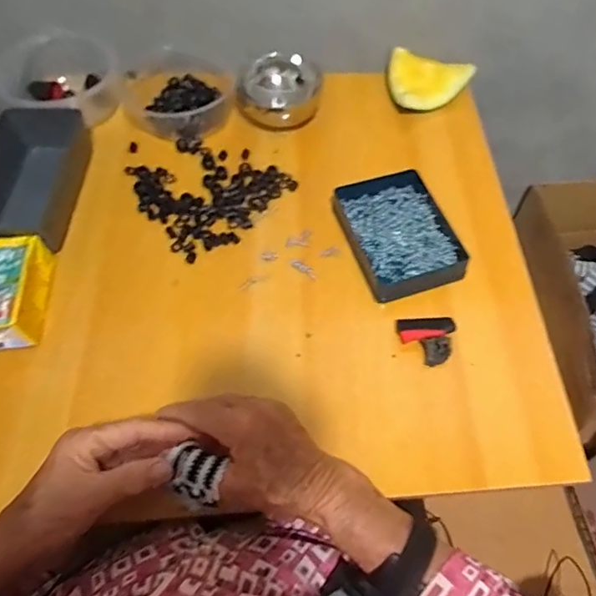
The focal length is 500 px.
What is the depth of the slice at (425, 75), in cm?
69.7
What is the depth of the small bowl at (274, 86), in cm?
65.1
